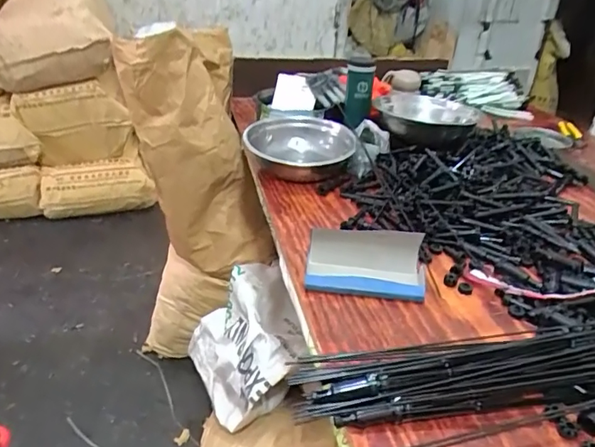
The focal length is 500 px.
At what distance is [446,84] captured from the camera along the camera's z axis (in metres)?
1.50

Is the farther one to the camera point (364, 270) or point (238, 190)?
point (238, 190)

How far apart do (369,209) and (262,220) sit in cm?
49.7

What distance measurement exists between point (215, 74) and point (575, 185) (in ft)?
3.33

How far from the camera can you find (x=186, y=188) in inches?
50.09

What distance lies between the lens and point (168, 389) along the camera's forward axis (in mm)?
1558

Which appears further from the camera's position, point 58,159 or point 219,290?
point 58,159

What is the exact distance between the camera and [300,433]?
906 mm

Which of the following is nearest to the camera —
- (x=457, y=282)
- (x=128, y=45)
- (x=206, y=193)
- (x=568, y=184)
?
(x=457, y=282)

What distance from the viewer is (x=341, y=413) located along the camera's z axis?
494 millimetres

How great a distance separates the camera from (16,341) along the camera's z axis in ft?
5.47

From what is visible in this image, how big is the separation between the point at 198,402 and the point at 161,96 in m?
0.92

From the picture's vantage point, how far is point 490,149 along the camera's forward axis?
107.5cm

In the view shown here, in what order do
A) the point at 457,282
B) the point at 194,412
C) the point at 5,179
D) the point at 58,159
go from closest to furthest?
the point at 457,282, the point at 194,412, the point at 5,179, the point at 58,159

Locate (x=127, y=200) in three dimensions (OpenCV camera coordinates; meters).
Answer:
(-0.862, -0.116, 2.513)

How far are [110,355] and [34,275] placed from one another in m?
0.66

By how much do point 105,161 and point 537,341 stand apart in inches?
94.08

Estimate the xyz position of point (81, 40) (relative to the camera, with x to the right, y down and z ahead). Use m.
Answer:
(-0.952, -0.806, 2.189)

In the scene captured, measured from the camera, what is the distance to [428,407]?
19.90 inches

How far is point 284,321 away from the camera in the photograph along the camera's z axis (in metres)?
1.08

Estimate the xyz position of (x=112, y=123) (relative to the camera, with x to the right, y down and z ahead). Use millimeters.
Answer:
(-913, -490, 2447)

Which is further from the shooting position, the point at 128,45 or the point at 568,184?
the point at 128,45

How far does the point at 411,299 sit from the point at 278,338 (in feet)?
1.27
